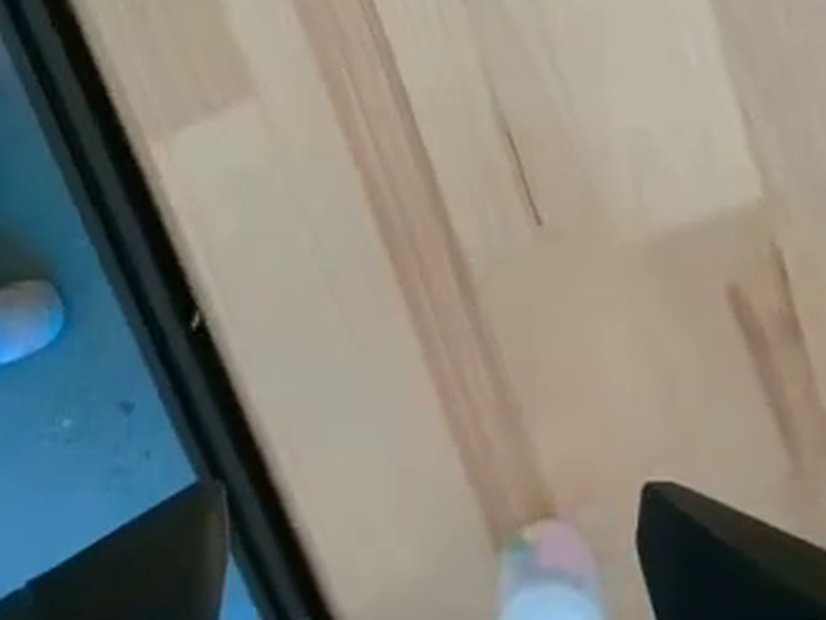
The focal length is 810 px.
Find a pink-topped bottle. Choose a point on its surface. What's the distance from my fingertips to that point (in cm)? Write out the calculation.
Where the fingertips would meet: pixel (446, 510), depth ≈ 10.9 cm
Pink-topped bottle: pixel (548, 616), depth ≈ 24.3 cm
Ahead = object depth − fingertip depth = 24.3 − 10.9 = 13.4 cm
Right of the fingertips ≈ 4.4 cm
Down from the fingertips ≈ 5.5 cm
Straight-line distance = √(ahead² + right² + down²) = √(13.4² + 4.4² + 5.5²) = 15.1 cm
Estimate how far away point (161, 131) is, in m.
0.28
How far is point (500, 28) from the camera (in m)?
0.25
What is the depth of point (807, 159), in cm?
24.6
